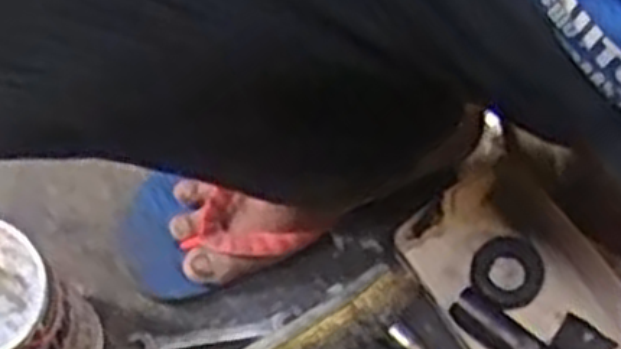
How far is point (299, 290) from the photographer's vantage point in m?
0.816

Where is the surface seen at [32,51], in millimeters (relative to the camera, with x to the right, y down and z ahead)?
(-108, -48, 447)

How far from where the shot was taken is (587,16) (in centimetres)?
41.0

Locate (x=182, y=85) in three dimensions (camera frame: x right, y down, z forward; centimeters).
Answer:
(-5.3, -3.7, 48.1)

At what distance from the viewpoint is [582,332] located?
0.796 meters

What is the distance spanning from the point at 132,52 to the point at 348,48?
0.092 metres

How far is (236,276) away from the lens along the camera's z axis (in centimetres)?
80.7

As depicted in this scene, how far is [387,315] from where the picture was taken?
782mm

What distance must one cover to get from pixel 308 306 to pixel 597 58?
0.424m

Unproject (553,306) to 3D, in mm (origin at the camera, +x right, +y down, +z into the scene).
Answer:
(174, 95, 809)

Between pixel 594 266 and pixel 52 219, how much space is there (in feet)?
1.289

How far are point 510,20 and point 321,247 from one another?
364mm

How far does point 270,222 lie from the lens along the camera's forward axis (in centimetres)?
77.9

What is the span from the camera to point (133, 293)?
0.817 m

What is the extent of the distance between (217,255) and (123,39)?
35.5 cm

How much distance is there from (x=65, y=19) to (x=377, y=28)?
0.426ft

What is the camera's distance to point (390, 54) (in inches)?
19.41

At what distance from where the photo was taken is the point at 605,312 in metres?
0.798
